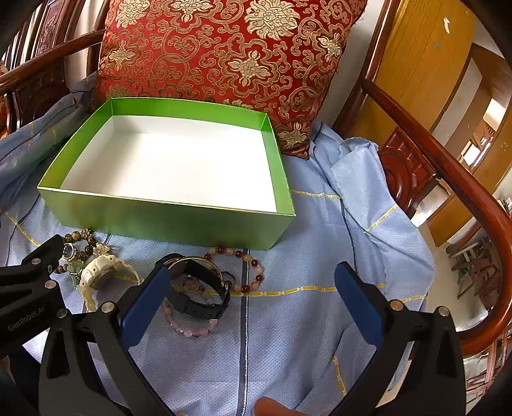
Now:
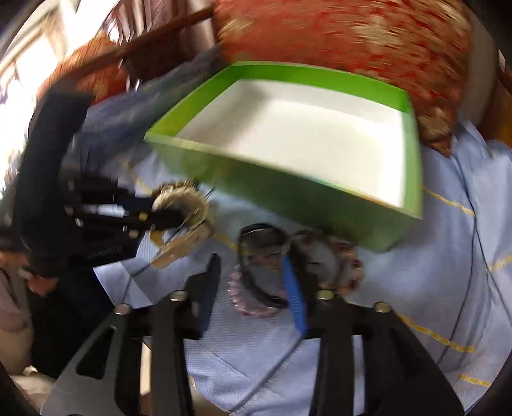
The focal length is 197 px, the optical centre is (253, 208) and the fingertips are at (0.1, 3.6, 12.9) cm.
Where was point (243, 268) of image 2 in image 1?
[170, 300]
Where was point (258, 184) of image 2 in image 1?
[148, 219]
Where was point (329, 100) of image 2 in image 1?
[200, 130]
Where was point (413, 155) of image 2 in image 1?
[277, 165]
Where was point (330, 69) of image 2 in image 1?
[200, 101]
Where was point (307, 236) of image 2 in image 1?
[207, 254]
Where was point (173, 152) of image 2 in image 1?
[60, 200]
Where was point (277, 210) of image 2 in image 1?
[173, 239]
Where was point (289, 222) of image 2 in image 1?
[187, 247]
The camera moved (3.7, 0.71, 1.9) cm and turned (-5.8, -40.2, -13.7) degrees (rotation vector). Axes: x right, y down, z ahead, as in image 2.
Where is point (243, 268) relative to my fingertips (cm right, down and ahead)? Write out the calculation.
Match in image 1: (170, 300)
Lens distortion: too large to triangulate
Estimated depth ≈ 16.7 cm
Right of the camera = (x − centre x) × depth / focal length = (243 − 253) × 16.7 / 197 = -0.8 cm
Down from the camera = (y − centre y) × depth / focal length = (268 − 208) × 16.7 / 197 = 5.1 cm
From the fingertips = (right, down, depth) − fingertips = (-0.8, 5.1, 16.7) − (0.1, 3.6, 12.9) = (-0.9, 1.5, 3.8) cm
Between the fingers? no
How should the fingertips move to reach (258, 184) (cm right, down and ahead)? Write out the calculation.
Match in image 1: (148, 219)
Lens distortion: too large to triangulate
Estimated depth ≈ 16.3 cm
Right of the camera = (x − centre x) × depth / focal length = (258 − 253) × 16.3 / 197 = 0.4 cm
Down from the camera = (y − centre y) × depth / focal length = (184 − 208) × 16.3 / 197 = -2.0 cm
From the fingertips = (right, down, depth) − fingertips = (0.4, -2.0, 16.3) − (0.1, 3.6, 12.9) = (0.3, -5.6, 3.4) cm
Between the fingers? no
